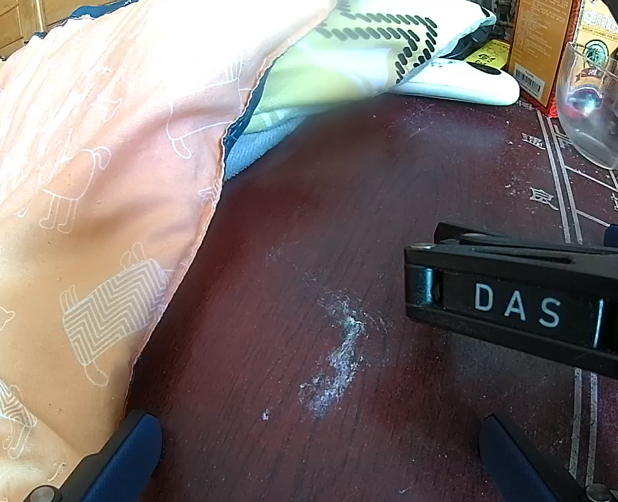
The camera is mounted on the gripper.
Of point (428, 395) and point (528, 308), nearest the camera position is point (528, 308).
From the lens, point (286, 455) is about 9.2 cm away.
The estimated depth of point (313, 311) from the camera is 12.0 cm.
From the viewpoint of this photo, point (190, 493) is 8.4 cm away.
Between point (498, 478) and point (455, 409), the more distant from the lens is point (455, 409).
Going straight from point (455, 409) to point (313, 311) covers 5.4 cm.
